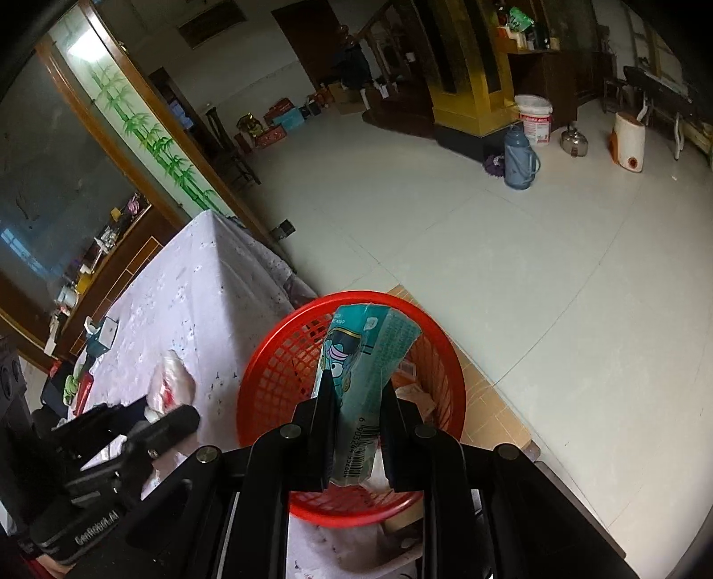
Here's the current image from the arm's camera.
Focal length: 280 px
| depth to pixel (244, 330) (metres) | 0.375 |
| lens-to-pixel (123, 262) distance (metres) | 0.912 |
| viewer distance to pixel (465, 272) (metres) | 1.141 |
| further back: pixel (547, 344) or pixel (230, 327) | pixel (547, 344) |
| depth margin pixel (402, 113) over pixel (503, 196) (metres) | 0.799 |
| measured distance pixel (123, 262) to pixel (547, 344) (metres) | 1.816 |
